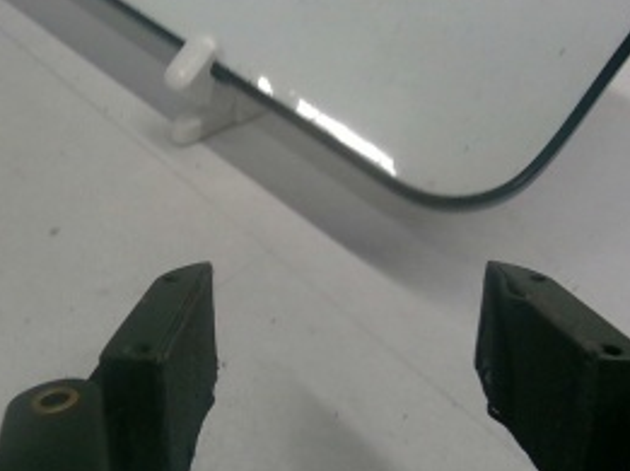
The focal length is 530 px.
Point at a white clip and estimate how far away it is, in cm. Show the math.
Position in the image: (225, 109)
Edge pixels: (183, 44), (219, 129)
Span in the image = √((219 − 183)² + (129 − 44)²) = 92 px
True span ≈ 3.4 cm
Distance from the camera = focal length × true span ÷ span in the image = 530 × 3.4 ÷ 92 = 19.6 cm
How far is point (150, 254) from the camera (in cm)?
16.8
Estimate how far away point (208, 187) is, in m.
0.190
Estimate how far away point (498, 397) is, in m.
0.092
